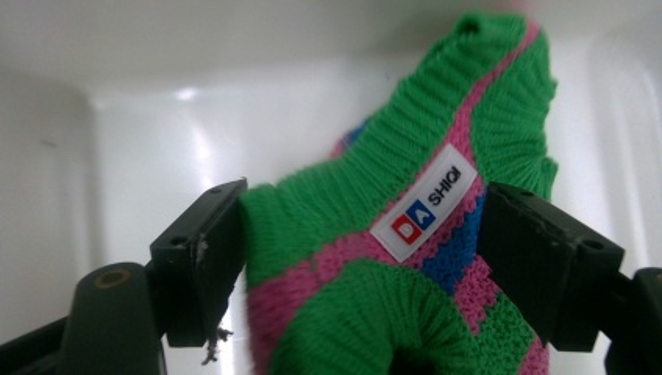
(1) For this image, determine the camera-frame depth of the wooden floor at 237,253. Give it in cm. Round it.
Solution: Not in frame
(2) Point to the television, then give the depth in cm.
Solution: No television in view
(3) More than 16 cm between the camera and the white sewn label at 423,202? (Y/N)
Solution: N
